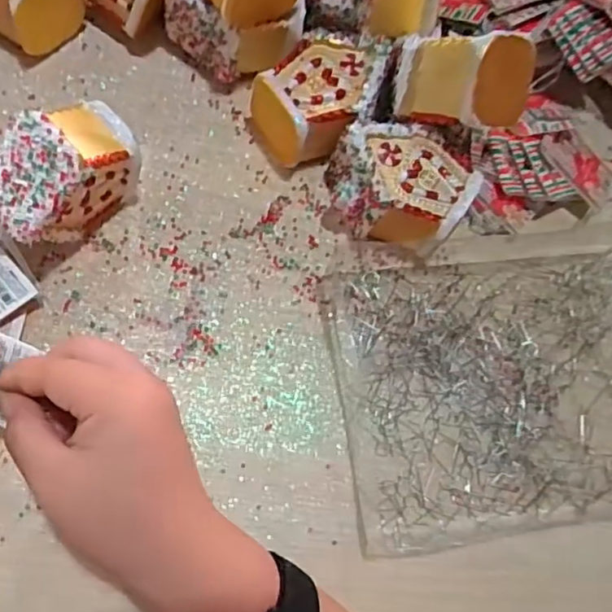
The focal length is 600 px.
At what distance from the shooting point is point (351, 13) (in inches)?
15.43

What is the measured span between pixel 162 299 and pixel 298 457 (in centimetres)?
12.4

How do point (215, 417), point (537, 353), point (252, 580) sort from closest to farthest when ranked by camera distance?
point (252, 580) < point (215, 417) < point (537, 353)

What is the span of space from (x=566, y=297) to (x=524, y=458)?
0.111 m

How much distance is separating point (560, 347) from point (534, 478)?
0.087 metres

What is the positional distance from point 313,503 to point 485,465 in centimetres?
10.6

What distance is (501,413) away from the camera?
37.2 centimetres

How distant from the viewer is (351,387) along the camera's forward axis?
0.361 meters

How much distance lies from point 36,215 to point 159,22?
171 mm

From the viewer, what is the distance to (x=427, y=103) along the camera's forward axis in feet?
1.205

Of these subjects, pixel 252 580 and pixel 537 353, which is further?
pixel 537 353

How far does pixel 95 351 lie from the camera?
25.6cm

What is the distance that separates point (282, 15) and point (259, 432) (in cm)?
24.9

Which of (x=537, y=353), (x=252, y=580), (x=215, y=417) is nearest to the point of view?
(x=252, y=580)

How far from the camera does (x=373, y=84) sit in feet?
1.246

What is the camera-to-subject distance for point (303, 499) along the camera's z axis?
334 mm

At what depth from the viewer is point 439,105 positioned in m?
0.365

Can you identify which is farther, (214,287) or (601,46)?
(601,46)

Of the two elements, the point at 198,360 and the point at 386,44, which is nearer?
the point at 198,360

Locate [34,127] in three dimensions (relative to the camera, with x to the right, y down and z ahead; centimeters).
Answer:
(-13.9, -9.0, 30.1)

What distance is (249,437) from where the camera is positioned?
33.9 centimetres

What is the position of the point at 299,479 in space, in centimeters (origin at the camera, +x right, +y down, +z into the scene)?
(-0.4, 10.1, 33.8)

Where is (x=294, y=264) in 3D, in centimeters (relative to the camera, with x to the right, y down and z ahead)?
(-0.9, -2.4, 38.1)
